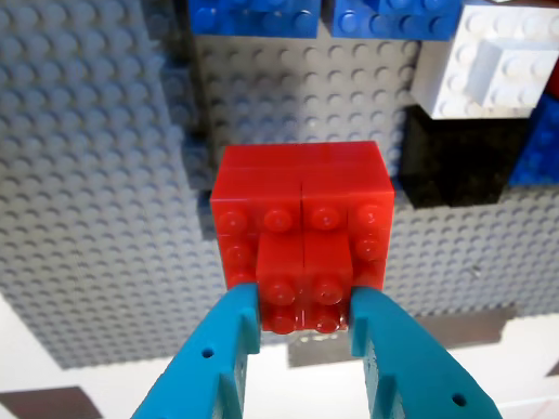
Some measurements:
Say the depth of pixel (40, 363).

Approx. 20.7 cm.

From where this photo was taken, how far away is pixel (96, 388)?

Approx. 22.9 cm.

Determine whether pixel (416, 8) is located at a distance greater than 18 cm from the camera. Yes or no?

No.

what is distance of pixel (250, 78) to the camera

Approx. 11.8 cm.

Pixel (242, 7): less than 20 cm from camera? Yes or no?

Yes.

